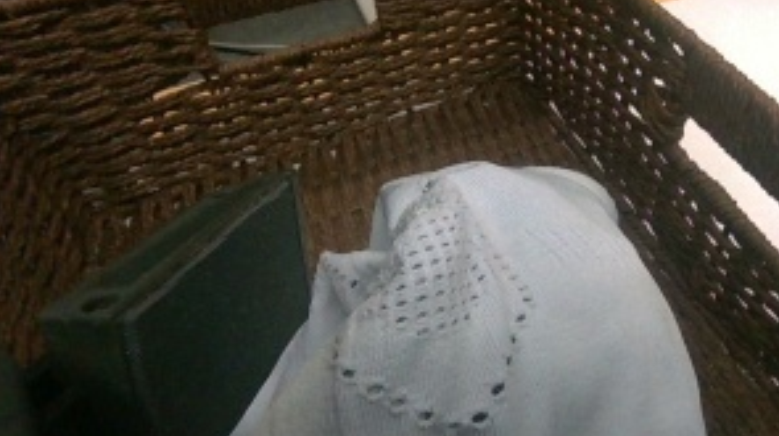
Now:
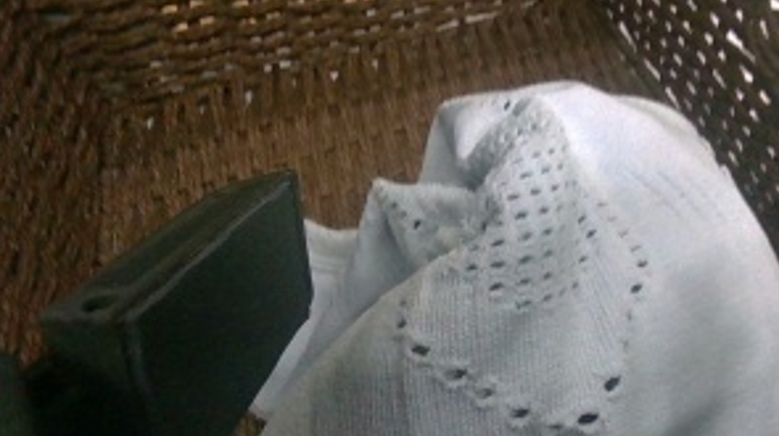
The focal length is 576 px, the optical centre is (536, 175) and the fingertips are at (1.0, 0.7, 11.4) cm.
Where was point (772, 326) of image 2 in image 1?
[645, 344]
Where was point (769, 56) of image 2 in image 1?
[657, 125]
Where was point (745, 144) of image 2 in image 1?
[656, 198]
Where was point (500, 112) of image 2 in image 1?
[420, 190]
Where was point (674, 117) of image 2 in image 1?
[584, 181]
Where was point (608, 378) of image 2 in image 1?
[494, 385]
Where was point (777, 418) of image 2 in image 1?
[655, 418]
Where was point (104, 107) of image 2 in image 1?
[86, 210]
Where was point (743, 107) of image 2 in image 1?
[648, 167]
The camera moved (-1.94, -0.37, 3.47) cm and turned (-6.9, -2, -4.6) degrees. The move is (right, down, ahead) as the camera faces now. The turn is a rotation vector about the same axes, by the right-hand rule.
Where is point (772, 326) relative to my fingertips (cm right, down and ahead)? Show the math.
Same point in image 1: (645, 344)
Lens distortion: small
With the camera's turn undone = (645, 344) rotated by (6.9, 2, 4.6) degrees = (652, 281)
Parallax in x = 652 - 772 = -120 px
Pixels from centre = 652 - 536 = 116 px
Depth = (focal length * move right - pixels from centre * move ahead) / parallax = (576 * (-1.94) - 116 * 3.47) / (-120) = (-1117.44 - 402.52) / (-120) = -1519.96 / (-120) = 12.7 cm
Right of the camera = (x - centre x) * depth / focal length = (772 - 536) * 12.7 / 576 = 5.2 cm
Down from the camera = (y - centre y) * depth / focal length = (326 - 175) * 12.7 / 576 = 3.3 cm
Offset = (right, down, depth) - fingertips = (5.2, 3.3, 12.7) - (1.0, 0.7, 11.4) = (4.2, 2.6, 1.3) cm
If I closed now, would that point be between the fingertips? no
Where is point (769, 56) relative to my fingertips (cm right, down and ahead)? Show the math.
Same point in image 1: (657, 125)
Lens distortion: small
With the camera's turn undone = (657, 125) rotated by (6.9, 2, 4.6) degrees = (687, 64)
Parallax in x = 687 - 769 = -82 px
Pixels from centre = 687 - 536 = 151 px
Depth = (focal length * move right - pixels from centre * move ahead) / parallax = (576 * (-1.94) - 151 * 3.47) / (-82) = (-1117.44 - 523.97) / (-82) = -1641.41 / (-82) = 20.0 cm
Right of the camera = (x - centre x) * depth / focal length = (769 - 536) * 20.0 / 576 = 8.1 cm
Down from the camera = (y - centre y) * depth / focal length = (56 - 175) * 20.0 / 576 = -4.1 cm
Offset = (right, down, depth) - fingertips = (8.1, -4.1, 20.0) - (1.0, 0.7, 11.4) = (7.1, -4.8, 8.6) cm
If I closed now, would that point be between the fingertips? no
